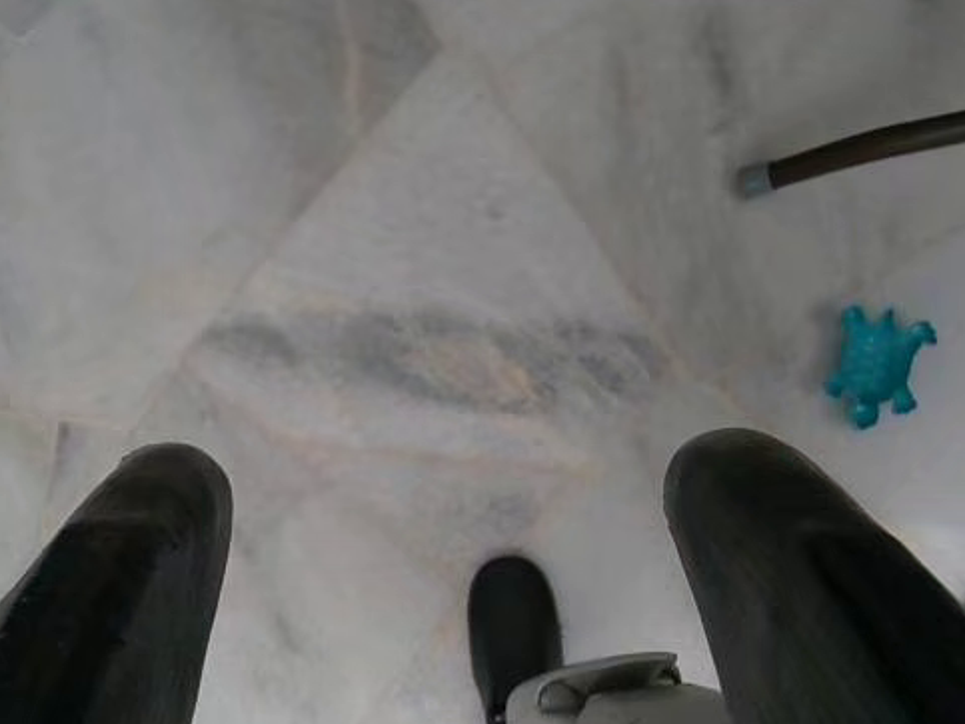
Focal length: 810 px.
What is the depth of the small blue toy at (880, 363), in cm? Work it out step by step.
Physical span ≈ 8.7 cm
Edges: (866, 426), (892, 313)
Span in pixels = √((892 − 866)² + (426 − 313)²) = 116 px
Distance = focal length × physical span ÷ span in pixels = 810 × 8.7 ÷ 116 = 60.7 cm
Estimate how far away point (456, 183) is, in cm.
67.3
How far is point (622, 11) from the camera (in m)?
0.670
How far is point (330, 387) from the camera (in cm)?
67.2
